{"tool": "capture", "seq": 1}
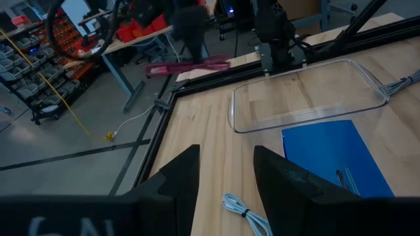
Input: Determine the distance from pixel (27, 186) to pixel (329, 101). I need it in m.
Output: 3.08 meters
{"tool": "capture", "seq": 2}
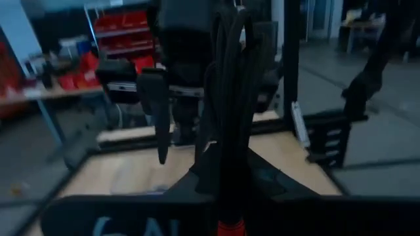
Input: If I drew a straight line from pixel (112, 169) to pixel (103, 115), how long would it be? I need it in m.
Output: 3.10 meters
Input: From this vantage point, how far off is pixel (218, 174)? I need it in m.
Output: 0.07 meters
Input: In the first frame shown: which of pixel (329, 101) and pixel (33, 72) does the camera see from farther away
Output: Pixel (33, 72)
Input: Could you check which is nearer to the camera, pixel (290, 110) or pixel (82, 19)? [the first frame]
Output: Pixel (290, 110)
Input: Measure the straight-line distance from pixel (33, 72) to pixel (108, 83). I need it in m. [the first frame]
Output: 1.14 meters
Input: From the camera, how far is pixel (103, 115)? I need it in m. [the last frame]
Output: 3.42 meters
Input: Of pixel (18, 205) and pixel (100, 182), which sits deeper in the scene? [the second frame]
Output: Pixel (18, 205)
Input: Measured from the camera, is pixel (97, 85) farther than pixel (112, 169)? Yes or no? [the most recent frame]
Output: Yes
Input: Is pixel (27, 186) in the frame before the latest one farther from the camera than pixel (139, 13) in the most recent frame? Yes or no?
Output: No
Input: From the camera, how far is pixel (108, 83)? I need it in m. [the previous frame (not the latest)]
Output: 4.05 meters
